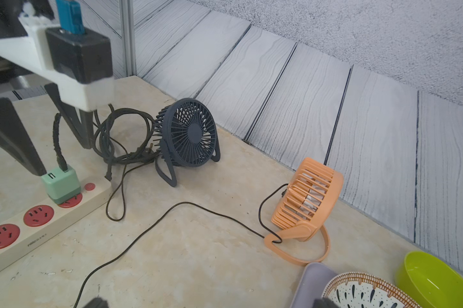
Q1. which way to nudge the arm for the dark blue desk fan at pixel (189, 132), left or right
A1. Left.

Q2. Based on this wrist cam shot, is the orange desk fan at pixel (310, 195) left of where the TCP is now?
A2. No.

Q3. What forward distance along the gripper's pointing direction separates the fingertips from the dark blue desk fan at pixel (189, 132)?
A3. About 34.9 cm.

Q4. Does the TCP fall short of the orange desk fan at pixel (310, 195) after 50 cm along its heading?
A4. No.

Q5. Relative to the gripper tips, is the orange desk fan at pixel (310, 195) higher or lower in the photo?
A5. Higher.

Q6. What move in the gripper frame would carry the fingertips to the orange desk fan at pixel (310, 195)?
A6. 14.6 cm to the right, 8.0 cm down and 21.8 cm forward.

